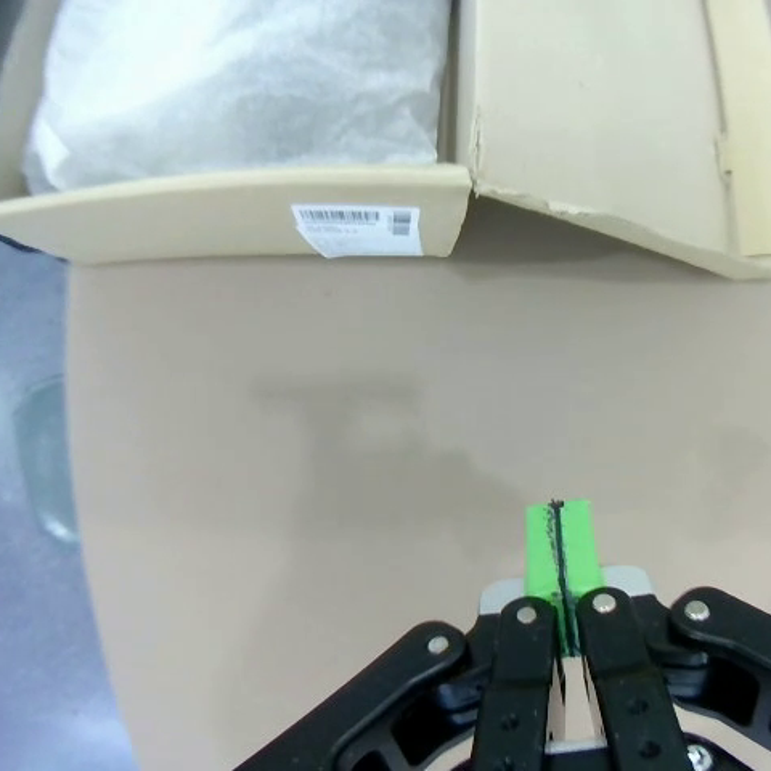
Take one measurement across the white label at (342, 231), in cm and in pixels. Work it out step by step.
Physical span ≈ 5.0 cm
Edge pixels: (299, 231), (418, 231)
Apparent span = 418 - 299 = 119 px
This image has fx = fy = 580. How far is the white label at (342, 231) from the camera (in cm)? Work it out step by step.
Depth = focal length · physical span / apparent span = 580 · 5.0 / 119 = 24.4 cm
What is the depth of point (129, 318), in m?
0.290
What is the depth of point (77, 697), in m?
1.120
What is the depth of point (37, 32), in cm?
17.9
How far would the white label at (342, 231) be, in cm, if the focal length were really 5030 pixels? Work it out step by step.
Depth = focal length · physical span / apparent span = 5030 · 5.0 / 119 = 211.3 cm
